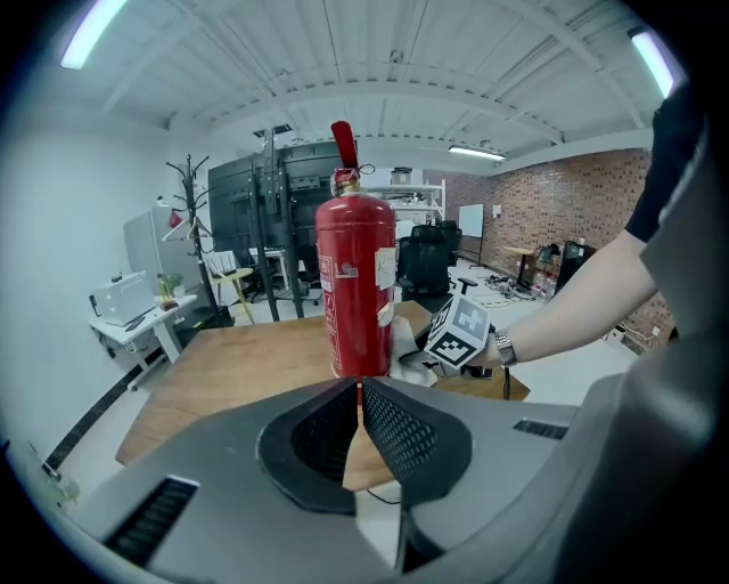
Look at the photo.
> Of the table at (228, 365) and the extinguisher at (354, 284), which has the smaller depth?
The extinguisher.
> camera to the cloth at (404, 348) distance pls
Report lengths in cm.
33.9 cm.
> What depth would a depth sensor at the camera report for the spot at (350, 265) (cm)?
22.9 cm.
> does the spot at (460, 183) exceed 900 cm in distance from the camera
Nope.
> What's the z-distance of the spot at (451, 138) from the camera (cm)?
247.9 cm.
